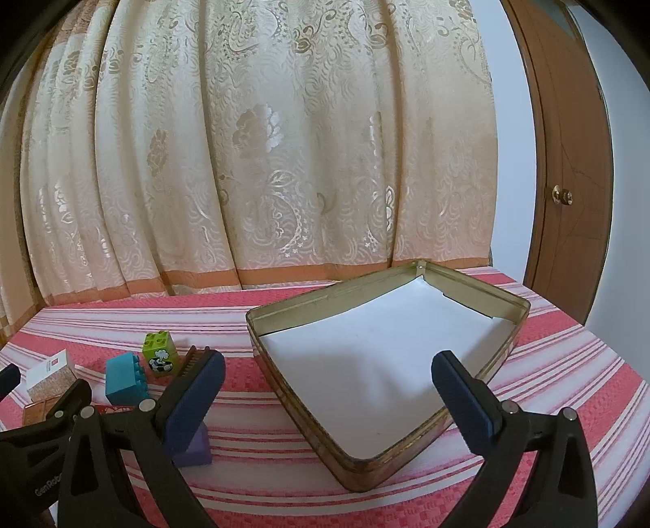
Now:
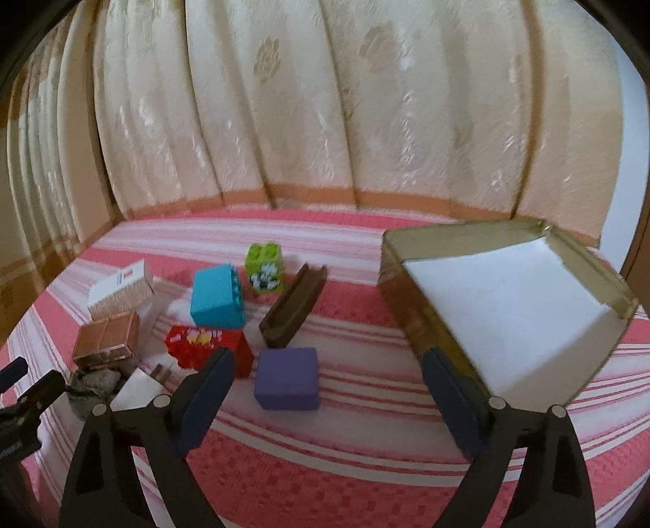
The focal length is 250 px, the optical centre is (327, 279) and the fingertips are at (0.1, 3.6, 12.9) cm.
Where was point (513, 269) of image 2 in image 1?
[386, 316]
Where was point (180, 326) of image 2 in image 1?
[99, 405]
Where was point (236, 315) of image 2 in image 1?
[141, 395]
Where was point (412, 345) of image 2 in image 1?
[283, 404]
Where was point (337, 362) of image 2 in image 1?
[224, 425]
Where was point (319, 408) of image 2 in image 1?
[212, 462]
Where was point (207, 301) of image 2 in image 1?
[117, 384]
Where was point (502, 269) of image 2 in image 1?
[374, 318]
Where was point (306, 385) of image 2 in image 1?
[199, 446]
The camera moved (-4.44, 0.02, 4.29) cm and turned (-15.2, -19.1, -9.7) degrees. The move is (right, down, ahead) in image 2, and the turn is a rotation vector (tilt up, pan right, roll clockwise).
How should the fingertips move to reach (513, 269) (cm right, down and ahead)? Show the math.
Same point in image 1: (386, 316)
Lens distortion: too large to triangulate
Depth ~ 23.1 cm
Right of the camera ~ 21.5 cm
Down from the camera ~ -1.1 cm
Offset = (right, down, depth) - fingertips = (21.5, -1.1, 23.1) - (0.1, 3.6, 12.9) = (21.4, -4.7, 10.2) cm
Between the fingers? no
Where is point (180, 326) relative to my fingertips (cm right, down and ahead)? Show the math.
Same point in image 1: (99, 405)
Lens distortion: too large to triangulate
Depth ~ 16.0 cm
Right of the camera ~ -10.9 cm
Down from the camera ~ 3.5 cm
Offset = (right, down, depth) - fingertips = (-10.9, 3.5, 16.0) - (0.1, 3.6, 12.9) = (-11.0, -0.1, 3.1) cm
Between the fingers? no
